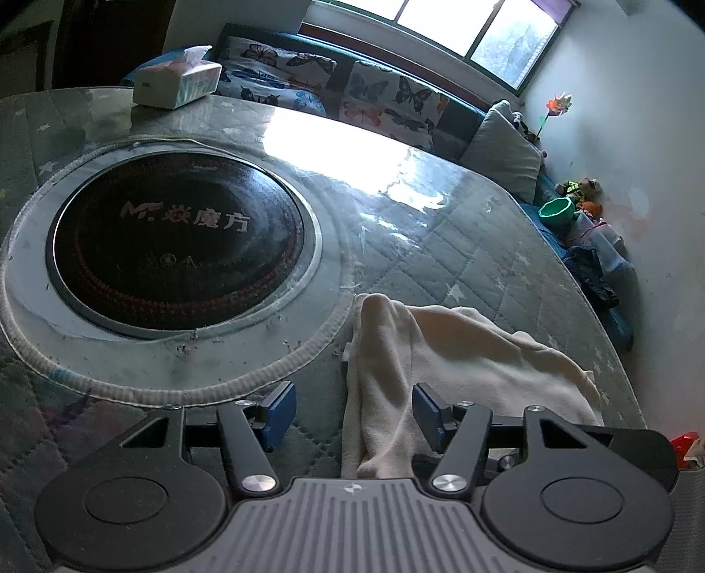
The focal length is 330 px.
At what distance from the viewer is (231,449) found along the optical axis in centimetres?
7.2

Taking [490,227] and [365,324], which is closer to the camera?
[365,324]

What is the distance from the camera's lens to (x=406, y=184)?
16.55 inches

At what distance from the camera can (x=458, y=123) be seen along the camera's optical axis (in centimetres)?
171.7

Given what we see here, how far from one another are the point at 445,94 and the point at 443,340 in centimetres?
193.0

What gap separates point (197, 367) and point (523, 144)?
7.528ft

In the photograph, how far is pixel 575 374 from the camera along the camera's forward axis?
0.24m

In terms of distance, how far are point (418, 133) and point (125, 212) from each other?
177.4 centimetres

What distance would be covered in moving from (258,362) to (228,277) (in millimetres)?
67

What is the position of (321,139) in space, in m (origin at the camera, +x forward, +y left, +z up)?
(0.413, 0.044, 0.237)

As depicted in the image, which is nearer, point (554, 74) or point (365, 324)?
point (365, 324)

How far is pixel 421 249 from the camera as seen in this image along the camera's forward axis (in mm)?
325

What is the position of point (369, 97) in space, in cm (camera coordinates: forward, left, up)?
(147.6, -8.9, 112.7)

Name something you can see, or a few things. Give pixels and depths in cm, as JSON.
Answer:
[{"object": "green bowl", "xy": [558, 212], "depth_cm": 172.3}, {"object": "quilted table cover", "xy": [485, 247], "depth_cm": 39.6}, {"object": "cream garment", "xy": [463, 353], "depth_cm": 20.2}, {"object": "tissue box", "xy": [176, 82], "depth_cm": 29.4}, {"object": "round black hotplate", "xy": [176, 238], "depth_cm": 21.1}]

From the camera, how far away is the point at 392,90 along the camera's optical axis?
1.47 metres

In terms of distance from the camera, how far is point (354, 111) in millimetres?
1485

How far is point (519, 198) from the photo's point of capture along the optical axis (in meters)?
1.85

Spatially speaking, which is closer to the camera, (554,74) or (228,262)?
(228,262)
